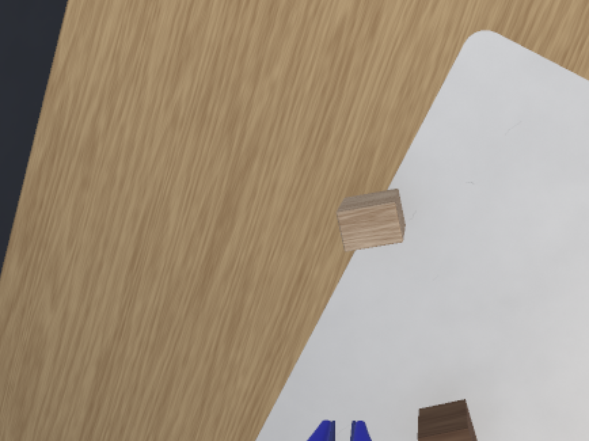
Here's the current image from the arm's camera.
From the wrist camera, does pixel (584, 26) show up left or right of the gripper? right
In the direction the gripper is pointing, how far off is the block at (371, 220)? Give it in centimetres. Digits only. 21.5
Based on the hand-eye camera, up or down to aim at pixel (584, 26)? up
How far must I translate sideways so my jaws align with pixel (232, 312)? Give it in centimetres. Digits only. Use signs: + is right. -10.0
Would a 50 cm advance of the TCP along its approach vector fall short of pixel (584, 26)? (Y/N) N
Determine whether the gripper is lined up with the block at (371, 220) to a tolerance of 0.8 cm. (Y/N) N
